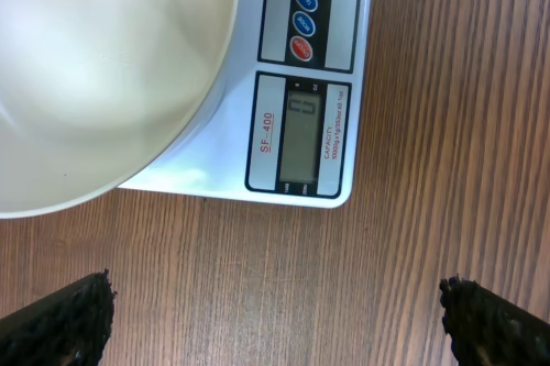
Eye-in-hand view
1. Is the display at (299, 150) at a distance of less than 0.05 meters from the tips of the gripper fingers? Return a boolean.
False
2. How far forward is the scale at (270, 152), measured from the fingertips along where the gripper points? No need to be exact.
Looks like 0.12 meters.
